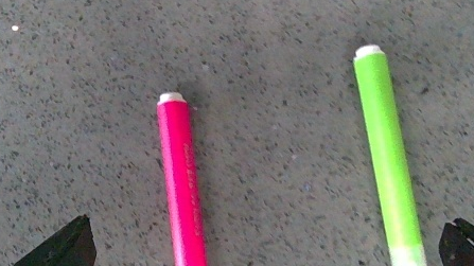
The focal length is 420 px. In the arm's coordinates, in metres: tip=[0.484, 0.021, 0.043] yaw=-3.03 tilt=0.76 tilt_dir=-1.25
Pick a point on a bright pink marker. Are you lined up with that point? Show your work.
Bright pink marker: pixel (173, 108)
Spot straight below the gripper: (282, 229)
Error right in the image ~ -0.053 m
Error up in the image ~ 0.059 m
Image right, in the arm's axes = (cos(yaw), sin(yaw)) = (cos(-3.03), sin(-3.03)) = (-0.994, -0.111)
Image up, in the arm's axes = (-sin(yaw), cos(yaw)) = (0.111, -0.994)
Move = error right * image right + error up * image up = -0.053 * (-0.994, -0.111) + 0.059 * (0.111, -0.994) = (0.059, -0.053) m
Target = tip + move = (0.484, 0.021) + (0.059, -0.053) = (0.543, -0.032) m
Length of the move = sqrt(0.059**2 + (-0.053)**2) = 0.079 m
Lined up (within 0.02 m)? 0.079 >= 0.02, so no
